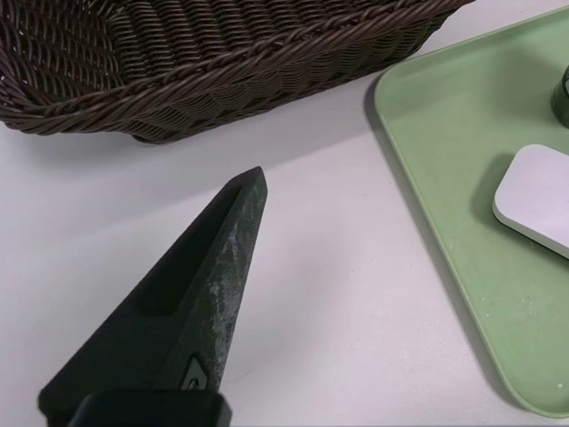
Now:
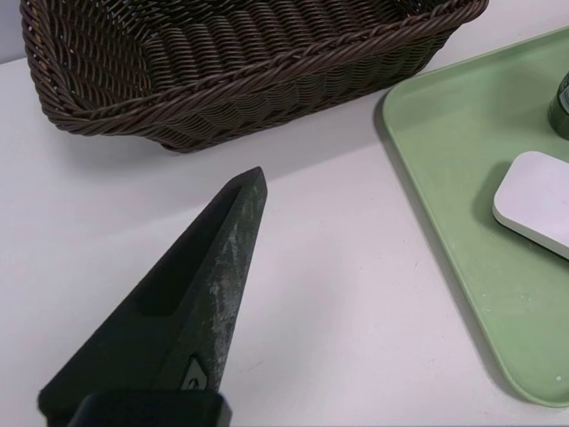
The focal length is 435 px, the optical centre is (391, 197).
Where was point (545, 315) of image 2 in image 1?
[547, 318]
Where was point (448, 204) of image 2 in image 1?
[445, 200]
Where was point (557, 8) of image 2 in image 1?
out of view
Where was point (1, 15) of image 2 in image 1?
out of view
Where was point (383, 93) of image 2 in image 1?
[374, 78]
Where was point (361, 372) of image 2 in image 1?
[354, 382]
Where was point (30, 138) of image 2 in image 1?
out of view
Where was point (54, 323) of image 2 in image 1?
[22, 333]
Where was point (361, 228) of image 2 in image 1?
[353, 227]
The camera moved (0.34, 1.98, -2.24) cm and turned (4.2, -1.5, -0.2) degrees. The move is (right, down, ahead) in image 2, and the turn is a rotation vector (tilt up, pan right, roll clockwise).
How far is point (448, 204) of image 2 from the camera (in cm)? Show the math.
Match in image 1: (445, 200)
Lens distortion: small
Corrected for the turn = (445, 200) rotated by (-4.2, 1.5, 0.2) degrees = (457, 232)
Parallax in y = 232 - 204 = 28 px
Pixels from centre = 232 - 197 = 35 px
Depth = (focal length * move down - pixels from centre * move ahead) / parallax = (435 * 1.98 - 35 * (-2.24)) / 28 = (861.3 - (-78.4)) / 28 = 939.7 / 28 = 33.6 cm
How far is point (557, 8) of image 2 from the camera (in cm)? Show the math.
Match in image 1: out of view, so can't triangulate
Estimated depth ≈ 41.6 cm
